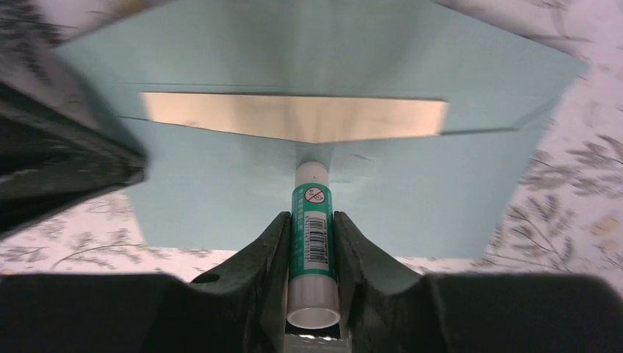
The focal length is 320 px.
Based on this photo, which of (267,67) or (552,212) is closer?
(267,67)

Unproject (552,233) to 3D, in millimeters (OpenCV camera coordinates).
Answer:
(144, 32, 190)

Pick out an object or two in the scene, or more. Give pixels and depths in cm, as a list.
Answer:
- letter [294,118]: 15.2 cm
- green-and-white glue stick [311,229]: 13.1 cm

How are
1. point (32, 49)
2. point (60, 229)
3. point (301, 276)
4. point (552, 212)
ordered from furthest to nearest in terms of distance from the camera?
point (60, 229), point (552, 212), point (32, 49), point (301, 276)

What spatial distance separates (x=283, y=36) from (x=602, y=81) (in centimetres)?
13.8

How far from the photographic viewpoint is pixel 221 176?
175 mm

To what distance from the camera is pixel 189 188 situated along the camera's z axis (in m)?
0.181

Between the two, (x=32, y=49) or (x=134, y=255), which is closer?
(x=32, y=49)

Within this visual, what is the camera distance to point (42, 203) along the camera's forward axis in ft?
0.441

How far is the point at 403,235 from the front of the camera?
0.196 m

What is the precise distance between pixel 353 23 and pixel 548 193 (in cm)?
14.1

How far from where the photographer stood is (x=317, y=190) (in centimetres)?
14.6

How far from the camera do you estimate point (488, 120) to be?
0.488 feet

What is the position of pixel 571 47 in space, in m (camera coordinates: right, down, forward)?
(0.105, -0.054, 0.128)

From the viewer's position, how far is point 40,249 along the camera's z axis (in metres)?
0.220

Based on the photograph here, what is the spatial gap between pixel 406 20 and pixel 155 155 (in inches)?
5.44

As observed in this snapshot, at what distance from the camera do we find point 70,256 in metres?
0.223

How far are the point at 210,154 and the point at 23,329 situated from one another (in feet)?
0.463
